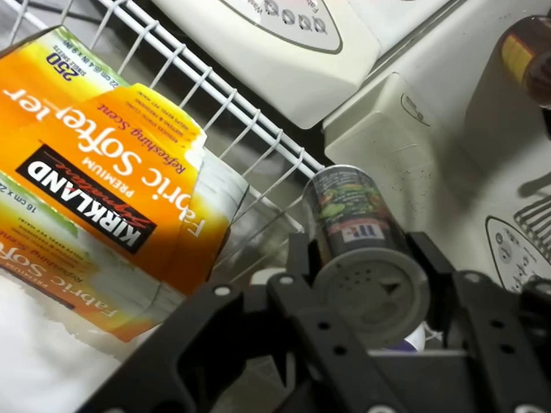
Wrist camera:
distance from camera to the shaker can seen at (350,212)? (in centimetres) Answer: 16.0
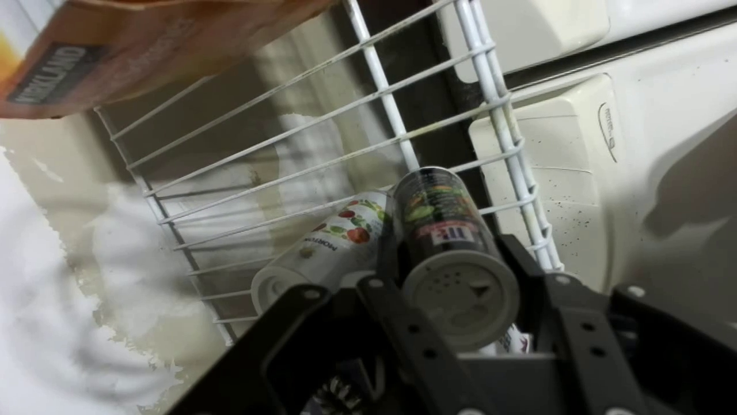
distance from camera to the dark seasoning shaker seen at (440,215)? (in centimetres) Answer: 16.4
